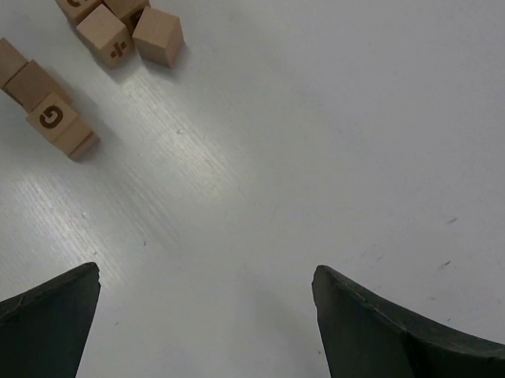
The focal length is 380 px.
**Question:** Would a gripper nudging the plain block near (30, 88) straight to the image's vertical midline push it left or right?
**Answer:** right

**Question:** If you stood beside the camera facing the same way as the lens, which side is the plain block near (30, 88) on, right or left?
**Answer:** left

